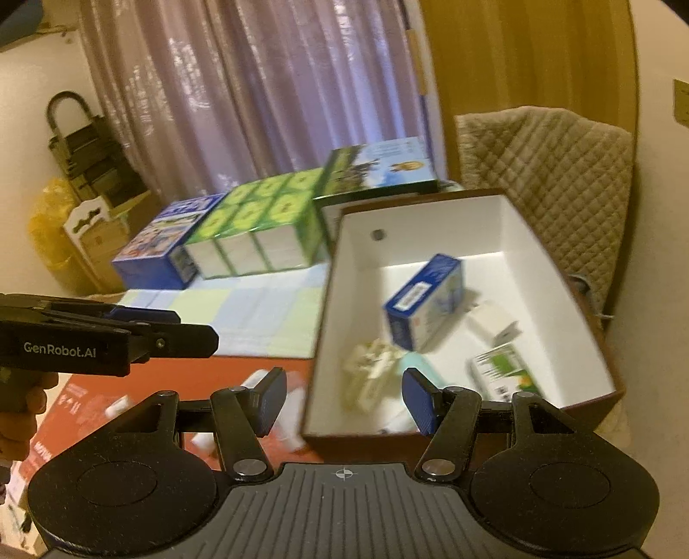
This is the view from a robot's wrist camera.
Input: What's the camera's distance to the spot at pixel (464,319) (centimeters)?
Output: 40.4 cm
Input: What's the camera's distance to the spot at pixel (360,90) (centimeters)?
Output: 120.3 cm
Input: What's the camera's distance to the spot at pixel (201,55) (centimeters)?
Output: 115.6 cm
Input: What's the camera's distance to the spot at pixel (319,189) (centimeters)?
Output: 51.7 cm
